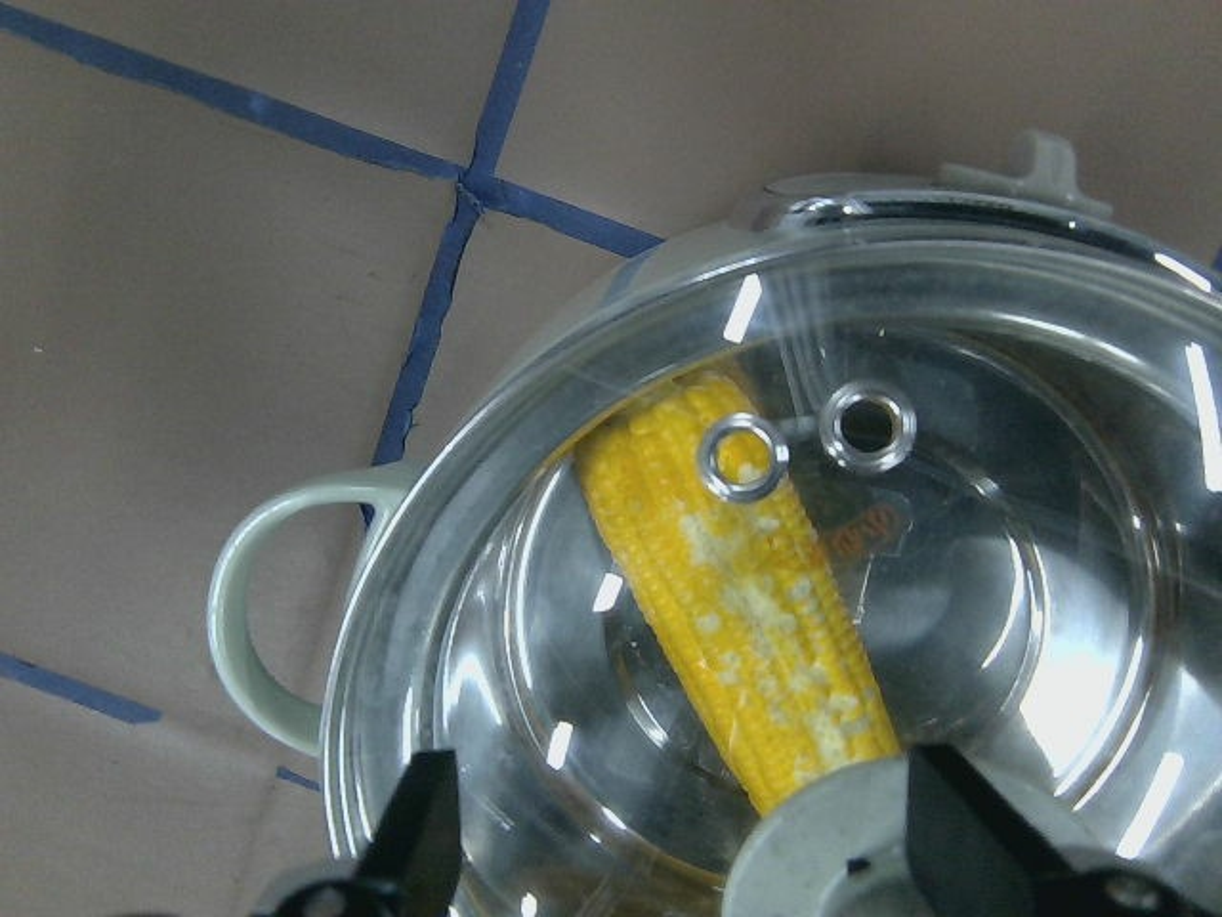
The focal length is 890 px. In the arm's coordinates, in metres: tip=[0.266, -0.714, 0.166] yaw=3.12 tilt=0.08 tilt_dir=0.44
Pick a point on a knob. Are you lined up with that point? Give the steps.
Knob: at (841, 841)
Going straight down, the gripper lands at: (680, 652)
Gap right in the picture ≈ 0.026 m
Gap up in the picture ≈ -0.004 m
Picture right, in the arm's axes = (cos(yaw), sin(yaw)) = (cos(3.12), sin(3.12)) = (-1.000, 0.022)
Picture up, in the arm's axes = (-sin(yaw), cos(yaw)) = (-0.022, -1.000)
Move = gap right × picture right + gap up × picture up = 0.026 × (-1.000, 0.022) + (-0.004) × (-0.022, -1.000) = (-0.026, 0.005) m
New position = tip + move = (0.266, -0.714) + (-0.026, 0.005) = (0.240, -0.709) m
Distance to move = √((-0.026)² + 0.005²) = 0.026 m
Lined up (within 0.02 m)? 0.026 ≥ 0.02, so no
